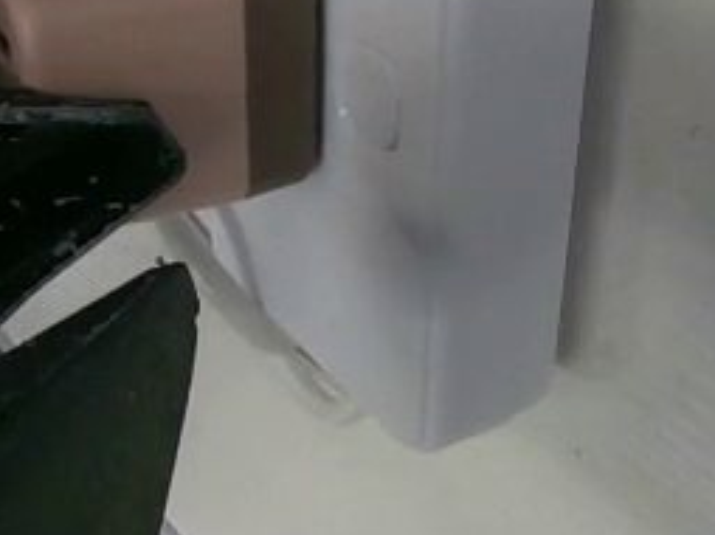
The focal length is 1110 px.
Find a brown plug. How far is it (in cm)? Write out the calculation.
Pixel: (187, 18)
Opposite edges: (31, 89), (317, 45)
Span in pixels = √((317 − 31)² + (89 − 45)²) = 289 px
Actual span ≈ 4.2 cm
Distance = focal length × actual span / span in pixels = 1110 × 4.2 / 289 = 16.1 cm
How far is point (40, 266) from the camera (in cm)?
15.5
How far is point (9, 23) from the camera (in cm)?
14.7
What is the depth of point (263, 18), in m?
0.162
